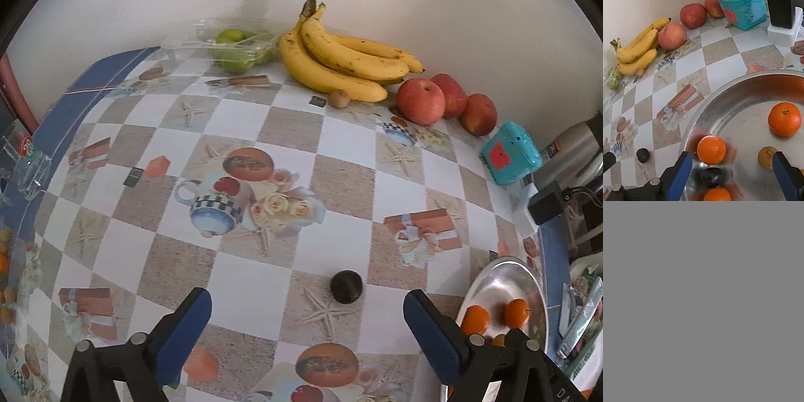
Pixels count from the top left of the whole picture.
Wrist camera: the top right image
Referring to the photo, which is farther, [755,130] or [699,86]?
[699,86]

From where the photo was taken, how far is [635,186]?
8.95 inches

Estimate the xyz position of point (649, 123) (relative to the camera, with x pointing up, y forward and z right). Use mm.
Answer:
(-43, 267, -110)

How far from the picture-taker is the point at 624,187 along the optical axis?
238 millimetres

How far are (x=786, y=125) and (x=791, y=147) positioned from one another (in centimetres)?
3.7

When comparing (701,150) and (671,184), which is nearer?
(671,184)

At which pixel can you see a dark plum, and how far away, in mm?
(712,177), 146 mm

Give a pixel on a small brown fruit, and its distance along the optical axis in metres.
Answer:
[766,157], 0.129 metres

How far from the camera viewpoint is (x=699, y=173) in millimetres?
166

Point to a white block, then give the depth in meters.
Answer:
(782, 36), 0.192 meters

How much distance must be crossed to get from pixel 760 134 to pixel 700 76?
0.481ft

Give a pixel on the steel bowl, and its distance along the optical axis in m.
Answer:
[789, 79], 0.149 m

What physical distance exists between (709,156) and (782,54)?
19.3cm

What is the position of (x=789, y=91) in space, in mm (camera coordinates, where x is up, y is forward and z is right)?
(14, 156, 109)

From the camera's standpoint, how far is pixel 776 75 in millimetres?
155

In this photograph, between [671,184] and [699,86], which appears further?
[699,86]

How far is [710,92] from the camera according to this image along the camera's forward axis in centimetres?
22.7

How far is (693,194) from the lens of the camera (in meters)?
0.147

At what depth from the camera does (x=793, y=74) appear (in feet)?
0.470

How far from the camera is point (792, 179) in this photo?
0.059 metres

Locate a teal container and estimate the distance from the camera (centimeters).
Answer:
[743, 7], 21.3 centimeters

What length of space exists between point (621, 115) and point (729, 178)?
0.323 meters
